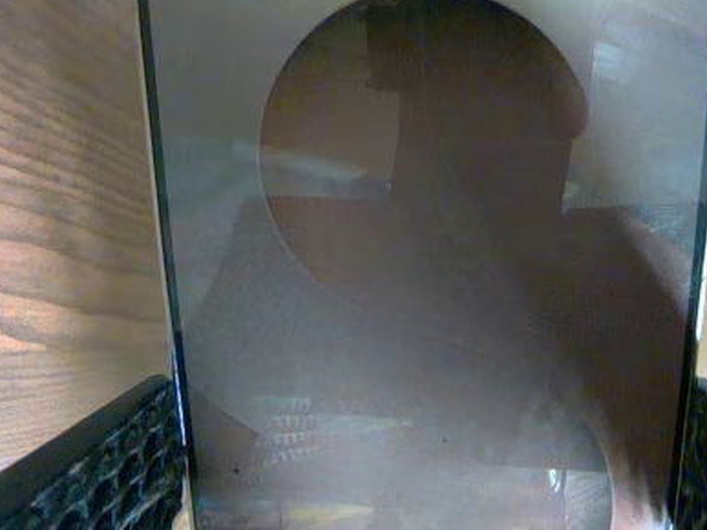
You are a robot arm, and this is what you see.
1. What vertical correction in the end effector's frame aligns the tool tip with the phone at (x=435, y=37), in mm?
up 58
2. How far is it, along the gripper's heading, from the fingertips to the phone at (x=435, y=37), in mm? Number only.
7
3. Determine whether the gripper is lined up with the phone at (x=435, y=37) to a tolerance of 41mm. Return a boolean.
false
